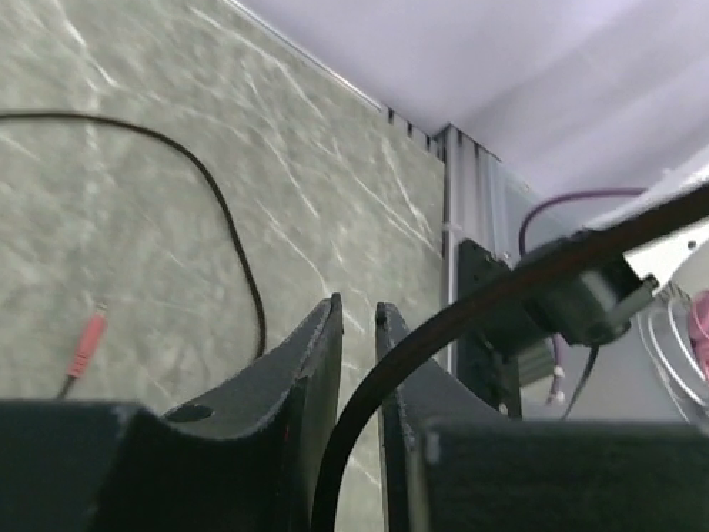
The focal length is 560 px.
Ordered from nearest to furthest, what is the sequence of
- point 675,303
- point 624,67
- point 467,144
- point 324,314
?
point 324,314
point 624,67
point 467,144
point 675,303

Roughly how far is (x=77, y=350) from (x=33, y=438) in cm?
29.9

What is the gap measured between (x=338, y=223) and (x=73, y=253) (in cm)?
21.5

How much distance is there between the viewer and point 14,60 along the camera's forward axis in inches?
14.37

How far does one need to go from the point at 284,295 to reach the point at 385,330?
0.290m

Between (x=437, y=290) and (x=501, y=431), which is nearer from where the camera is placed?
(x=501, y=431)

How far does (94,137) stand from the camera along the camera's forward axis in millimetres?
373

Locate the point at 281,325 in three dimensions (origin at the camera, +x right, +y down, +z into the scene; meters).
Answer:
(-0.050, 0.041, 0.391)

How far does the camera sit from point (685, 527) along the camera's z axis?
0.096 feet

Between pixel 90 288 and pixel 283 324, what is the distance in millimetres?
125

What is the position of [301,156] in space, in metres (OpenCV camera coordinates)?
(-0.046, -0.097, 0.494)

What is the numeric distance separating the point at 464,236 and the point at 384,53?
0.762ft

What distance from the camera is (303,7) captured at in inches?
23.72

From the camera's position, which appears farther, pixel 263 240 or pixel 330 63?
pixel 330 63

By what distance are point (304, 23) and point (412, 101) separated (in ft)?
0.516

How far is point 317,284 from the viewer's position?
0.431 metres

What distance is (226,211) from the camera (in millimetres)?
408

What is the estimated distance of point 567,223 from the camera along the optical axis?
2.510 ft

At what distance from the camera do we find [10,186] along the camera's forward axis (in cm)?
32.4

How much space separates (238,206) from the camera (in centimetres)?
42.1

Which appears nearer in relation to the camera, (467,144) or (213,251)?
(213,251)

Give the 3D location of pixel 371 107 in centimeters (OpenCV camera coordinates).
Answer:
(2.0, -18.3, 63.9)

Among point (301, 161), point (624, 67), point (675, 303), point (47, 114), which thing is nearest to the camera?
point (47, 114)
